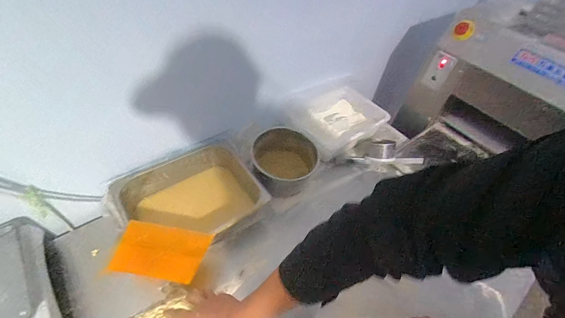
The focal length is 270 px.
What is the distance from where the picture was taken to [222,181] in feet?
2.689

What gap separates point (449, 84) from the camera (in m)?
0.978

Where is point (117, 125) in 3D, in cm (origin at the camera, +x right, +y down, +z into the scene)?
(-41.4, -8.3, 67.7)

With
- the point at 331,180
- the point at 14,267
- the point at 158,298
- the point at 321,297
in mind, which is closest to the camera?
the point at 321,297

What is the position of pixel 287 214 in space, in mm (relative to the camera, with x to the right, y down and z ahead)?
(14, 164, 798)

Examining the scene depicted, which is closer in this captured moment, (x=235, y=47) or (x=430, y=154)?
(x=235, y=47)

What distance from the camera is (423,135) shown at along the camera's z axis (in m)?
1.028

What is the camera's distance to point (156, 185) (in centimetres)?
75.0

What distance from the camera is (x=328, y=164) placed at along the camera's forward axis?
2.939 ft

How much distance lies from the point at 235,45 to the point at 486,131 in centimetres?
96.9

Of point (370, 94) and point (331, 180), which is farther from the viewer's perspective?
point (370, 94)

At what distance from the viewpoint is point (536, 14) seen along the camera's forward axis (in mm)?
729

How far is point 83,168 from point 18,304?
29.5 cm

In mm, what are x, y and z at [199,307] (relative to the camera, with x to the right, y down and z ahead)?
(-153, 275, 499)

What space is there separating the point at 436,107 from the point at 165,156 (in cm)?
101.9

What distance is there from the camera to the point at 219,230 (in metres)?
0.620

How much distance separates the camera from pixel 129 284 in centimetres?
62.7

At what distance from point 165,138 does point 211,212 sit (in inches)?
9.64

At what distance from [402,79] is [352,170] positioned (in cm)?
36.4

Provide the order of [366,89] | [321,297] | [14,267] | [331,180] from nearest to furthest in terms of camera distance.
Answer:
1. [321,297]
2. [14,267]
3. [331,180]
4. [366,89]

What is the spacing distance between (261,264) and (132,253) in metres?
0.300

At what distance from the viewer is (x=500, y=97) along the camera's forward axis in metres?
0.900

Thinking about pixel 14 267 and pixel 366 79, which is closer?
pixel 14 267
